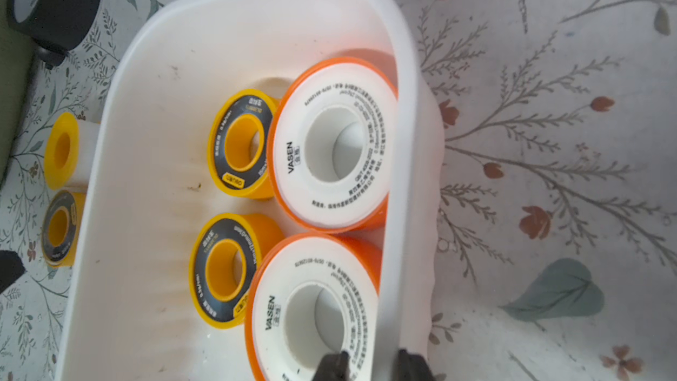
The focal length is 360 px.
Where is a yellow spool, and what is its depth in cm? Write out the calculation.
Pixel: (236, 162)
Edge pixels: (239, 196), (243, 90)
Size in pixels = sqrt((243 - 239)^2 + (196 - 90)^2) = 106 px
Physical size: about 5.1 cm
Distance from the camera = focal length * physical size / size in pixels = 360 * 5.1 / 106 = 17.3 cm
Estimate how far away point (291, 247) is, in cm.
15.3
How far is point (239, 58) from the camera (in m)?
0.19
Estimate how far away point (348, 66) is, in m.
0.15
